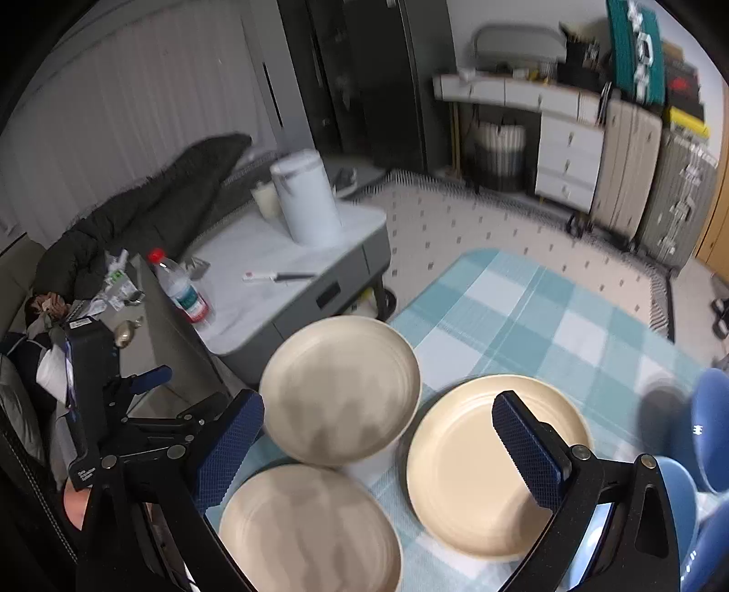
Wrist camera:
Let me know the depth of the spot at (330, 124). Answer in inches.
It's roughly 79.8 inches from the lens.

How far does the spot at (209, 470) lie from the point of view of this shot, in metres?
It's about 0.064 metres away.

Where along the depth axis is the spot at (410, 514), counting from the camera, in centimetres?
Maybe 22.6 centimetres.

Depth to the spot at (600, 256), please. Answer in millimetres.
Around 1023 millimetres.

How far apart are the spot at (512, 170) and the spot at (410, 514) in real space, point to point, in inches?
It's about 67.6 inches.

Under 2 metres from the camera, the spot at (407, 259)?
Yes.

